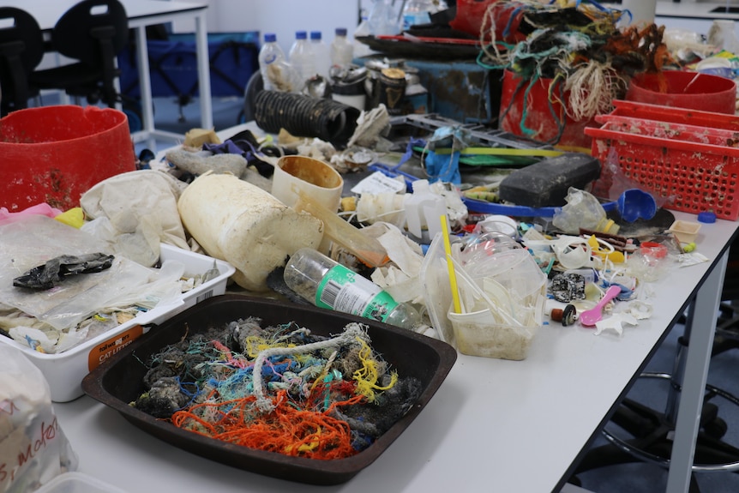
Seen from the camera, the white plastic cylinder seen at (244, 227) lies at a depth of 4.3ft.
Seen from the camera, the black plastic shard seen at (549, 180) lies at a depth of 5.2ft.
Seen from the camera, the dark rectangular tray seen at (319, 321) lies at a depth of 4.2ft.
